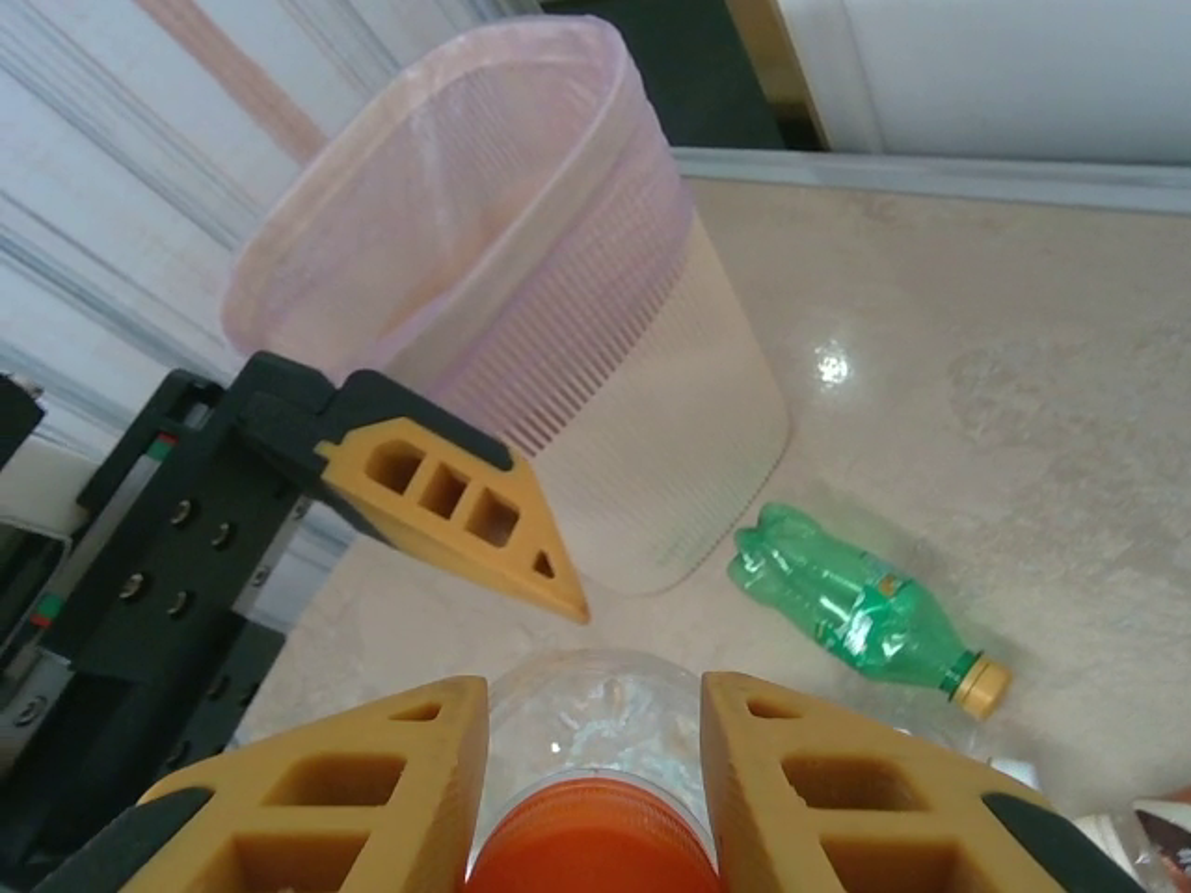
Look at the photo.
- the green bottle @ (866, 603) grip opening: 6 cm.
- real distance the bin @ (505, 317) to the green bottle @ (866, 603): 25 cm.
- proximity winner the green bottle @ (866, 603) vs the orange cap @ (592, 847): The orange cap.
- sensor-to-bin @ (505, 317) distance: 30 cm.
